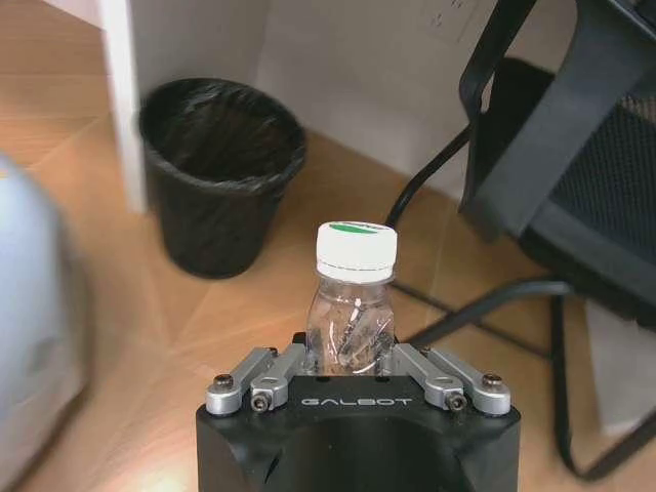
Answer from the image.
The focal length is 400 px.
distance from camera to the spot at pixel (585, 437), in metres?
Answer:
0.787
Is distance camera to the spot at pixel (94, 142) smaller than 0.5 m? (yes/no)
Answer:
no
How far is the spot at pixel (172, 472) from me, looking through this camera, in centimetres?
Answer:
54.6
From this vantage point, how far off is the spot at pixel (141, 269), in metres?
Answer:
0.728
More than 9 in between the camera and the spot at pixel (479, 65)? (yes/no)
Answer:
yes
